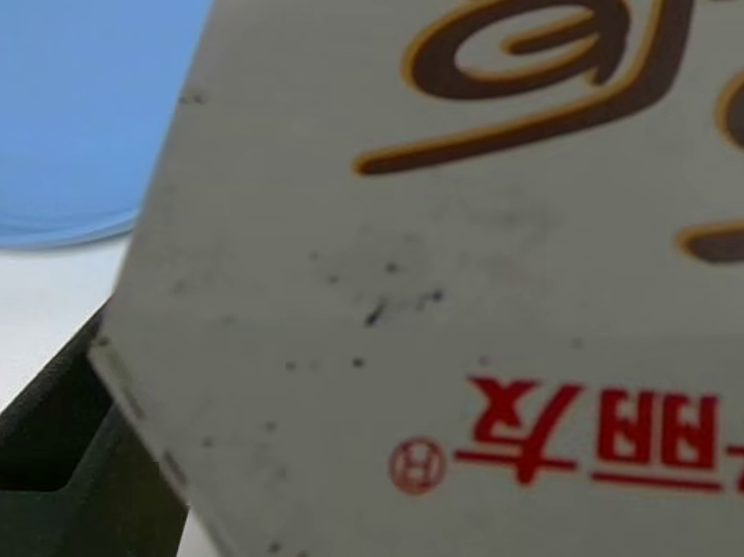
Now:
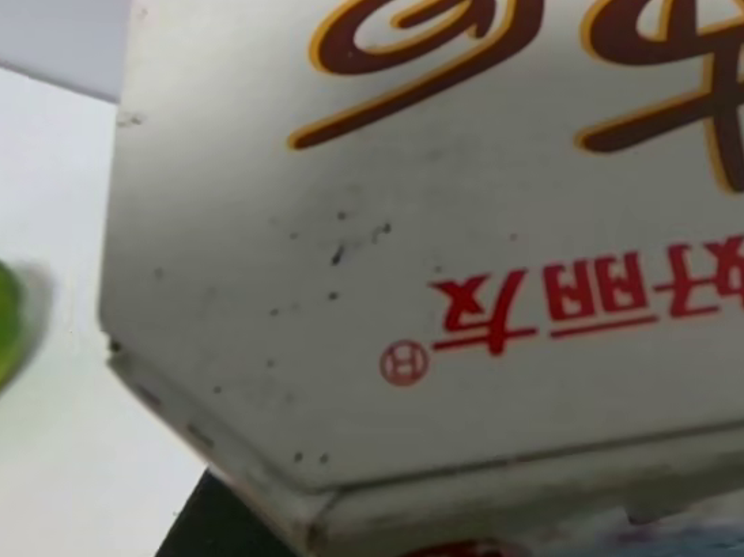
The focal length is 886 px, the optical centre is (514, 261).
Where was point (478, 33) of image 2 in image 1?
moved
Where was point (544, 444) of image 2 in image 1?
moved
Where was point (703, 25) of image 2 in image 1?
moved
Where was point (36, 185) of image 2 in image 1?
out of view
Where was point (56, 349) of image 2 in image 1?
out of view
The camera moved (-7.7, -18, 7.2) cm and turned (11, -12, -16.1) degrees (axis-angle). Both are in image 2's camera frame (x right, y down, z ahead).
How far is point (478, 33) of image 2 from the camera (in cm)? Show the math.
Match in image 1: it moved, so can't triangulate
Estimated depth ≈ 6.0 cm
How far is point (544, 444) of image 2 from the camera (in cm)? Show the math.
Match in image 1: it moved, so can't triangulate
Estimated depth ≈ 4.8 cm
